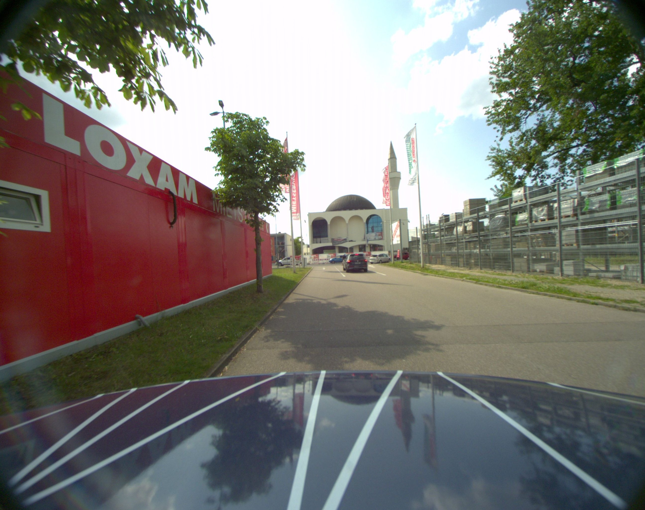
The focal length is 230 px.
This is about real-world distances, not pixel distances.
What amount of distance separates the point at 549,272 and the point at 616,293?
5195 millimetres

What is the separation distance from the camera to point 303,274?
18480mm

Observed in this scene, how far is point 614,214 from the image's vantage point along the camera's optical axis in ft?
26.4

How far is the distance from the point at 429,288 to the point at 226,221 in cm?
884

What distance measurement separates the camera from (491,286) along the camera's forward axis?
9591 mm

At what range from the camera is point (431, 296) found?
819cm

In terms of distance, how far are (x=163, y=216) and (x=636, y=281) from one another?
1493 centimetres

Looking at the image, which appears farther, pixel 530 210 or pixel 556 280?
pixel 530 210

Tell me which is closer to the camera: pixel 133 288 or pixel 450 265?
pixel 133 288

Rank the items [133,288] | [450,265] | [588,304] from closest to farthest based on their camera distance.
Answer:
[133,288] < [588,304] < [450,265]

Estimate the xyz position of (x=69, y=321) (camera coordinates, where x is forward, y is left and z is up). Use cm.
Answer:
(322, 362, -90)

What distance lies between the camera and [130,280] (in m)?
4.26

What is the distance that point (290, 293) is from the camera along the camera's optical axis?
9.92 m

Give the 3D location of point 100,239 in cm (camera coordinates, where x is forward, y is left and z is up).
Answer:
(373, 369, 29)

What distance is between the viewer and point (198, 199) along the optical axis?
6.69m

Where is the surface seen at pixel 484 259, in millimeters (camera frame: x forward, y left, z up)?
(14632, -10400, -132)

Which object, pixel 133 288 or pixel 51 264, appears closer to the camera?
pixel 51 264

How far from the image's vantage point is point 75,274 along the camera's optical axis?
3326 millimetres

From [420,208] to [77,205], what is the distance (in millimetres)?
19271

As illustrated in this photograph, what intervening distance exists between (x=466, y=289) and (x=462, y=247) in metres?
8.90

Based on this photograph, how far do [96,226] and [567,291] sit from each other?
41.0ft

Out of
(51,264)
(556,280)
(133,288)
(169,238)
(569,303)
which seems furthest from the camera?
(556,280)

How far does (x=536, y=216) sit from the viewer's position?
36.1ft
